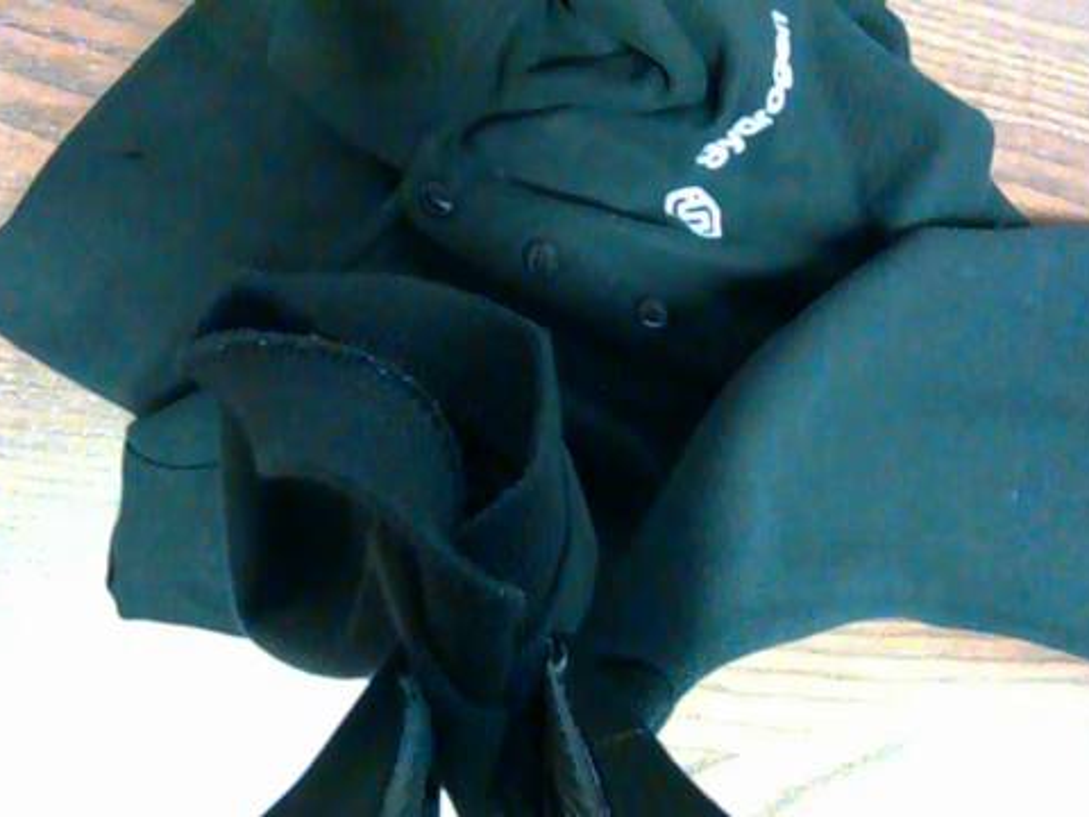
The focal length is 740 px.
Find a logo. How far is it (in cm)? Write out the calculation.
Position in the image: (695, 209)
Edges: (672, 191), (723, 229)
Size in pixels = √((723 - 672)² + (229 - 191)²) = 64 px
Actual size ≈ 2.3 cm
Distance = focal length × actual size / size in pixels = 740 × 2.3 / 64 = 26.6 cm
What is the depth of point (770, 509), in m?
0.255
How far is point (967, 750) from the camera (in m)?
0.300
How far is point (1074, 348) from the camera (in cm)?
30.1
